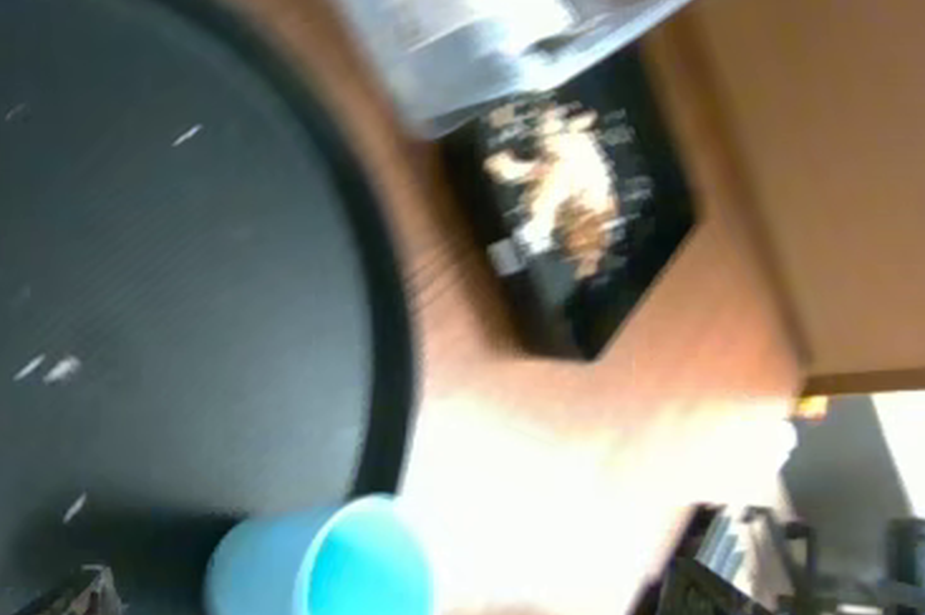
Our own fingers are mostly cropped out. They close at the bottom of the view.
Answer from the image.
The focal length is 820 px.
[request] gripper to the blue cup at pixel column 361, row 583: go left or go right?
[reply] Left.
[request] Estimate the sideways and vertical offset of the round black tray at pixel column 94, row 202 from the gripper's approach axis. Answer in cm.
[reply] Move the gripper 13.2 centimeters left and 4.1 centimeters down.
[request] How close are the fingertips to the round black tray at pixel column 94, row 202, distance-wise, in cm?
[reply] Around 30.7 centimeters, I'd say.
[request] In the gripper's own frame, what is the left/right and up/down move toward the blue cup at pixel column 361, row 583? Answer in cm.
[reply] The in-plane displacement from the gripper axis to the blue cup at pixel column 361, row 583 amounts to 1.5 centimeters left and 20.3 centimeters down.
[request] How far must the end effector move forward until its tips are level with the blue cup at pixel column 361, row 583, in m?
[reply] 0.212 meters ahead.
